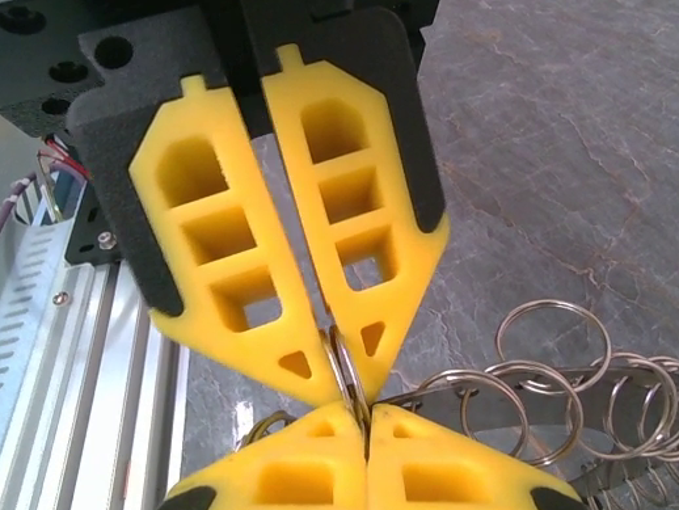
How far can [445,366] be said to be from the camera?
0.899 ft

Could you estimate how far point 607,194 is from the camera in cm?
31.9

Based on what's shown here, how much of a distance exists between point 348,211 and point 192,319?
35 mm

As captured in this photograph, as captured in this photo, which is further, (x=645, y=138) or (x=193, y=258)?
(x=645, y=138)

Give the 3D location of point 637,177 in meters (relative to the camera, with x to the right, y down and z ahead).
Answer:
(0.196, -0.051, 0.321)

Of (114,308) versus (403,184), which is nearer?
(403,184)

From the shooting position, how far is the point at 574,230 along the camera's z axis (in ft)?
1.011

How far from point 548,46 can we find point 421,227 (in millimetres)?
415

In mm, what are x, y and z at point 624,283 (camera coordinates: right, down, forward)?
(161, 16, 278)

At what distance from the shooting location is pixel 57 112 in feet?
0.362

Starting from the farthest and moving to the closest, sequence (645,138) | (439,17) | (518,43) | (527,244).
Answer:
(439,17) > (518,43) > (645,138) > (527,244)

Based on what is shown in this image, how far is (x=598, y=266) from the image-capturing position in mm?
289

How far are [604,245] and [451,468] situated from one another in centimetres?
26.9

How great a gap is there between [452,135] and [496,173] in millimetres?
53

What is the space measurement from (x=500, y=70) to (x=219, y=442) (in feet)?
1.173

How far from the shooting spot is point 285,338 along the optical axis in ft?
0.306

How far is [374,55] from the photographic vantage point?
8.9 cm

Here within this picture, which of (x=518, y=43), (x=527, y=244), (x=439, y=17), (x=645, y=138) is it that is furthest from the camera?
(x=439, y=17)

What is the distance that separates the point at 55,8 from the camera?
3.37 inches

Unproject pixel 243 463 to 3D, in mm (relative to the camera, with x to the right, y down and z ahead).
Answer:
(-13, 29, 72)

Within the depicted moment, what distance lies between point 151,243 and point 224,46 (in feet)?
0.143

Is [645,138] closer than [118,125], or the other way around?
[118,125]

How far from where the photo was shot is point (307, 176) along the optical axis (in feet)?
0.296
